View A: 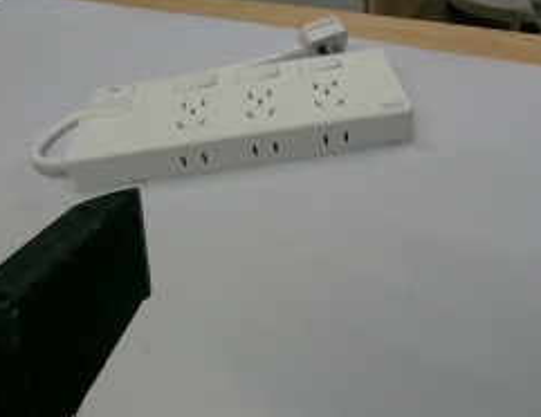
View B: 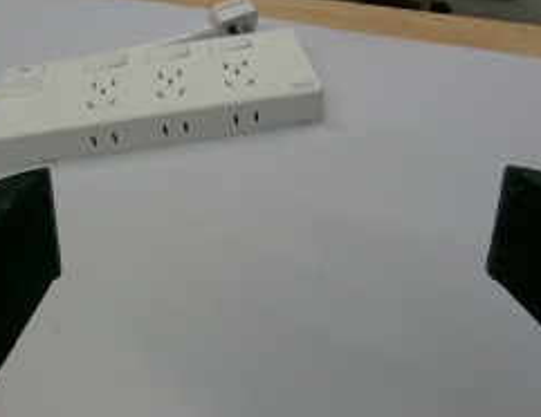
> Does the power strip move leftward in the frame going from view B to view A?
no
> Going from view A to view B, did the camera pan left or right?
right
